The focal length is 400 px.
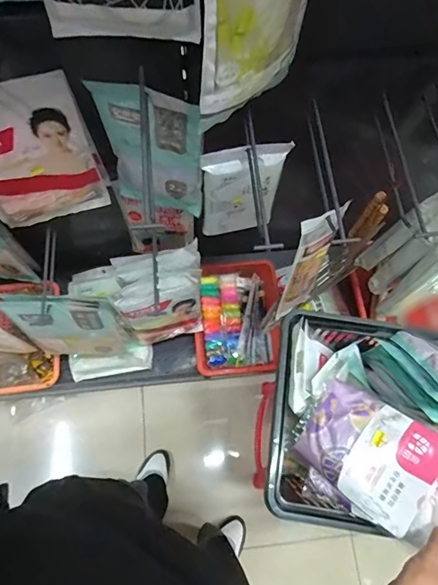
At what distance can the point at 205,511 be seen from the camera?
1277 mm

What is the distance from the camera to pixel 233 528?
1151 millimetres

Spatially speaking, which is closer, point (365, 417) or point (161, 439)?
point (365, 417)

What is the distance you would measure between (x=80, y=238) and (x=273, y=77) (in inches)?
31.98

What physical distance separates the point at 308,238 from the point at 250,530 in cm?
101.9

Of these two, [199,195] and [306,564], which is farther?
[306,564]

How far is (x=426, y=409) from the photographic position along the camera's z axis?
58.8 centimetres

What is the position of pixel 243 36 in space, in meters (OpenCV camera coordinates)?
(0.026, -0.277, 0.433)

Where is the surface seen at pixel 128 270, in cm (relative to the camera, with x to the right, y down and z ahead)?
(-18.3, -4.5, 81.4)

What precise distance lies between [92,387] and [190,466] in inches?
16.78

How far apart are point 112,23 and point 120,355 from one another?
2.620ft

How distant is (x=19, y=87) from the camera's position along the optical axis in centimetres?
51.8

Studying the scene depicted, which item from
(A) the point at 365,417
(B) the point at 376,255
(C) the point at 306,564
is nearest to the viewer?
(A) the point at 365,417

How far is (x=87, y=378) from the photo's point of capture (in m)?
1.118

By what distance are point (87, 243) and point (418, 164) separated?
3.324 ft

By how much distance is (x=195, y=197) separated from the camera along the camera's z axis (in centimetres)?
72.4

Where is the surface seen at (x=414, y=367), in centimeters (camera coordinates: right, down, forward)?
(29.7, 11.3, 60.9)

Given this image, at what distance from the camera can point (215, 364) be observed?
1128mm

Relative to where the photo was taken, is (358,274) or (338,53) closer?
(338,53)

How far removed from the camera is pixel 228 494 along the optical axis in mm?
1274

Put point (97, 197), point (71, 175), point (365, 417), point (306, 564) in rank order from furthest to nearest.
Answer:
point (306, 564) > point (97, 197) > point (71, 175) > point (365, 417)

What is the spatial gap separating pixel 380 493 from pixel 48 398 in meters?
1.037

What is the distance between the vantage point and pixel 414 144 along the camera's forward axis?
1169 mm
